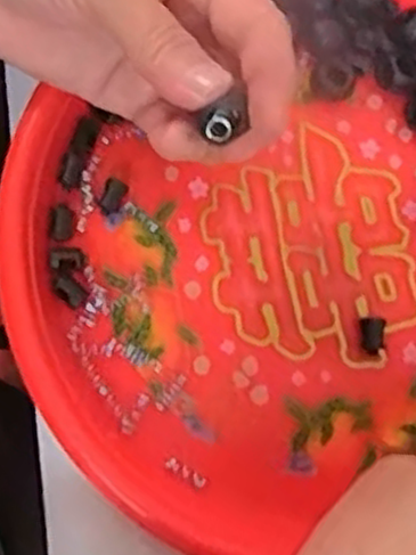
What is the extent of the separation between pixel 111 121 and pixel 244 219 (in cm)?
6.7

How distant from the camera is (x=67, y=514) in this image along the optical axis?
0.327 metres

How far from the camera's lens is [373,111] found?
1.141 feet

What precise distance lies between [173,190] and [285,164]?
0.154ft

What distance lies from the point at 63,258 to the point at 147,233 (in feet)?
0.114

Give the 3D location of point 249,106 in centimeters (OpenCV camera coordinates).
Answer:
(1.2, -4.9, 23.9)

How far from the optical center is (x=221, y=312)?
1.096 ft

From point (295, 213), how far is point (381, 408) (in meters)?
0.081

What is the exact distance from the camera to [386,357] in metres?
0.341

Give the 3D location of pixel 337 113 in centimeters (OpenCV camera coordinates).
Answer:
(5.4, -6.8, 34.6)

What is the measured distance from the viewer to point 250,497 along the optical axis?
0.330 metres

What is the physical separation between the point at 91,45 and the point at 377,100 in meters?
0.129

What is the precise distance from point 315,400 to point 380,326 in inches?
1.50

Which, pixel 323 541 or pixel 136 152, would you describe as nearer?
pixel 323 541

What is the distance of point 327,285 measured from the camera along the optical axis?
340 mm

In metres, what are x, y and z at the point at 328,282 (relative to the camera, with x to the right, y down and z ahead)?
(0.048, 0.001, 0.340)

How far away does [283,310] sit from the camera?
0.337 metres

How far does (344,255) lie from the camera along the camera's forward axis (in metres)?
0.342

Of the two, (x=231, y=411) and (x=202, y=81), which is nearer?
(x=202, y=81)

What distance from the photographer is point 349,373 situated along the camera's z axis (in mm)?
339

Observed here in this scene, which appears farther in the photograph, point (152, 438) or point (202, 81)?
point (152, 438)
